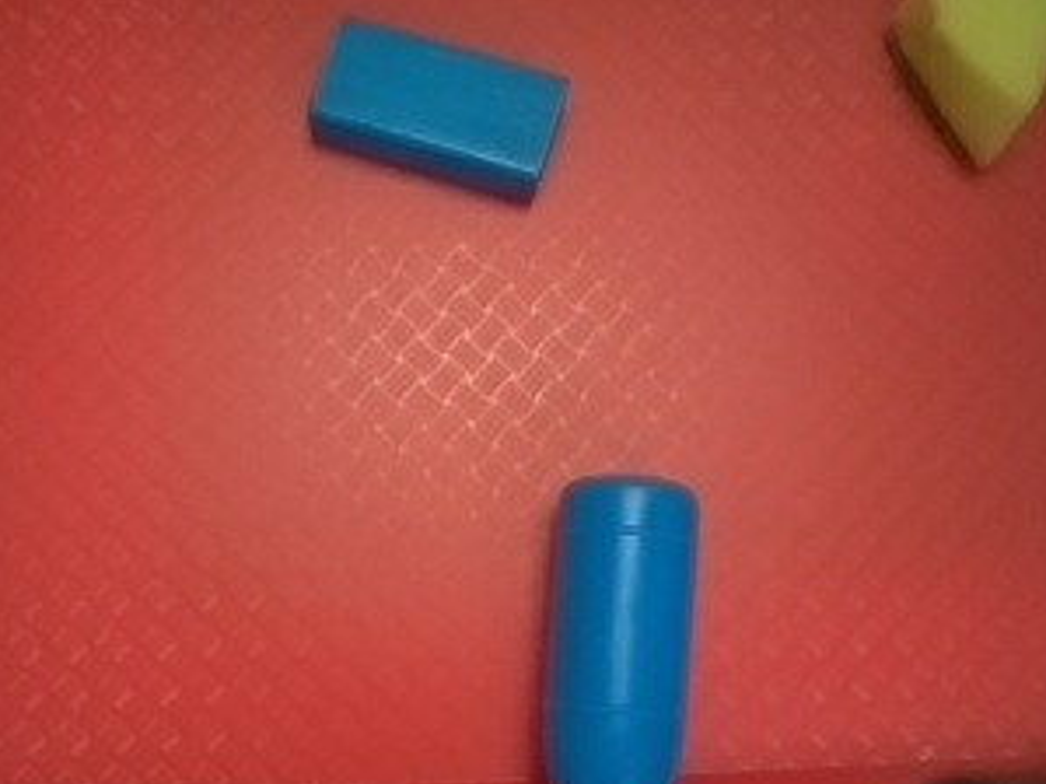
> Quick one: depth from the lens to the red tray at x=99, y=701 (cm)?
28.6 cm
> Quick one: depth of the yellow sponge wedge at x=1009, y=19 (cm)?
28.1 cm
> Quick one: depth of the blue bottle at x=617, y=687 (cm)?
26.5 cm
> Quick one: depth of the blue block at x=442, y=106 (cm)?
28.9 cm
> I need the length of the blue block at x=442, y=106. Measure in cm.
6.2 cm
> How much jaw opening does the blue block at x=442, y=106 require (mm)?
33 mm
